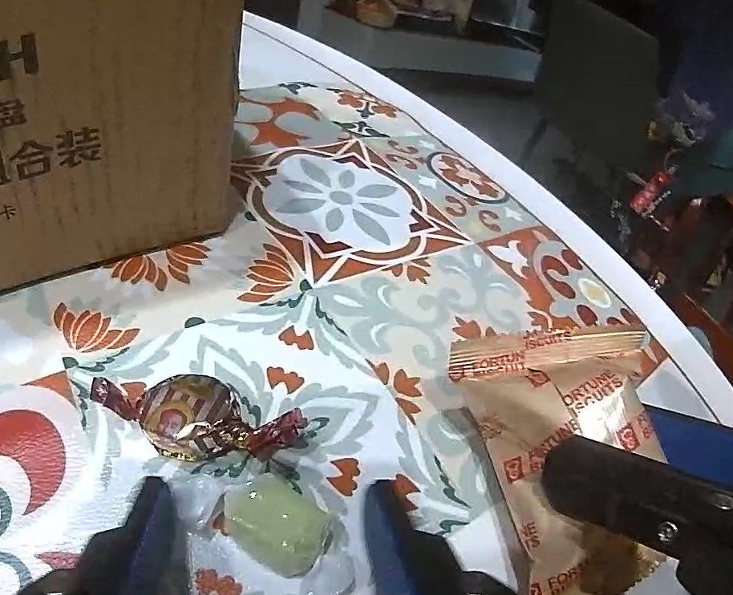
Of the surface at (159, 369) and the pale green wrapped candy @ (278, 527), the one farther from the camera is the surface at (159, 369).
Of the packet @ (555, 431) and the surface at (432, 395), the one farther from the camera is the surface at (432, 395).
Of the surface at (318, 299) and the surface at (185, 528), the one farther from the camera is the surface at (318, 299).
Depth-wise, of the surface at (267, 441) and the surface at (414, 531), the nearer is the surface at (414, 531).
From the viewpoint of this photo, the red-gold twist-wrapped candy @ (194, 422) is 4.4 in away.
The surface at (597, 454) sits 4.0 in from the camera.
